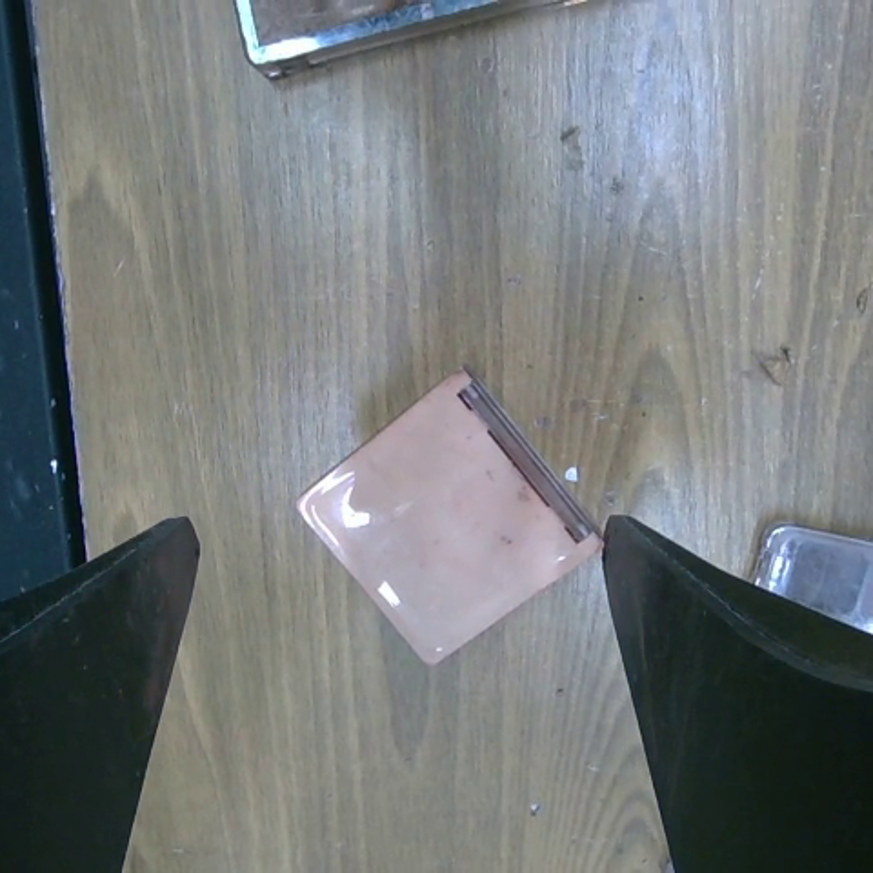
* **the square peach compact near 446,517_width:** 7 cm.
* **camera-to-square peach compact near 446,517 distance:** 21 cm.
